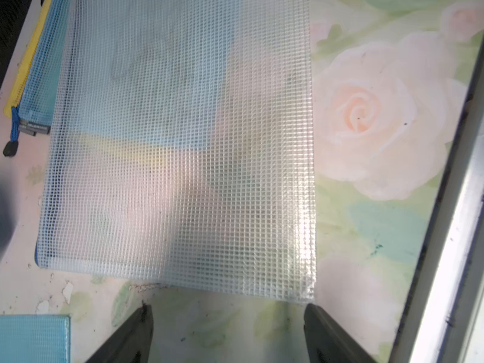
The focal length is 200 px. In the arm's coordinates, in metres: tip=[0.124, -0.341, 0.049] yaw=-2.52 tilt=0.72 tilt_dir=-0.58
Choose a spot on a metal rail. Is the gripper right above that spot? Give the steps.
Metal rail: at (462, 220)
Going straight down, the gripper lands at: (244, 289)
Offset right in the picture: about 0.114 m
Offset up in the picture: about 0.039 m
Picture right, in the arm's axes = (cos(yaw), sin(yaw)) = (cos(-2.52), sin(-2.52)) = (-0.813, -0.582)
Picture up, in the arm's axes = (-sin(yaw), cos(yaw)) = (0.582, -0.813)
Move = offset right * picture right + offset up * picture up = 0.114 * (-0.813, -0.582) + 0.039 * (0.582, -0.813) = (-0.070, -0.098) m
Target = tip + move = (0.124, -0.341) + (-0.070, -0.098) = (0.054, -0.439) m
Distance to move = sqrt((-0.070)^2 + (-0.098)^2) = 0.120 m
Lined up (within 0.02 m)? 0.120 >= 0.02, so no
